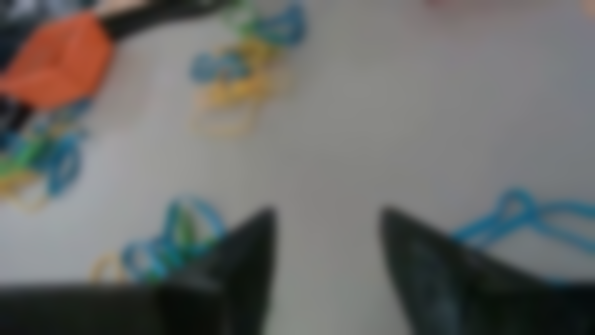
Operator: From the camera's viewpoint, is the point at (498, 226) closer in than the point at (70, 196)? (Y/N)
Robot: Y
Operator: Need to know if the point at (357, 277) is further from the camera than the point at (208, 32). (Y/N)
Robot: N
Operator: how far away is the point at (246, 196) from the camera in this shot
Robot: 10.6 inches
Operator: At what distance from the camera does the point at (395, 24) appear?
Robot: 13.3 inches
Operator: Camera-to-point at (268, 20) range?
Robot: 16.4 inches
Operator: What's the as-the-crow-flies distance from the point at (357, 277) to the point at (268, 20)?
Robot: 14.2 inches
